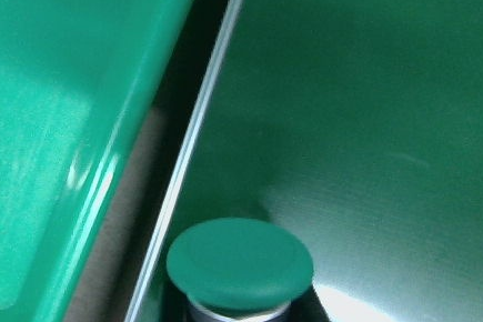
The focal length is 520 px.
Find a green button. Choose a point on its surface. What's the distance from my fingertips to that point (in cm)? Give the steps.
Where the fingertips would meet: at (235, 313), depth ≈ 16.0 cm
Green button: at (229, 263), depth ≈ 14.4 cm
Ahead = object depth - fingertip depth = 14.4 - 16.0 = -1.6 cm
Right of the fingertips ≈ -0.3 cm
Down from the fingertips ≈ -2.0 cm
Straight-line distance = √(ahead² + right² + down²) = √((-1.6)² + (-0.3)² + (-2.0)²) = 2.6 cm
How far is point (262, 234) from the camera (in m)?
0.154
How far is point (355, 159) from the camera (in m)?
0.164
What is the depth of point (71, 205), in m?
0.210
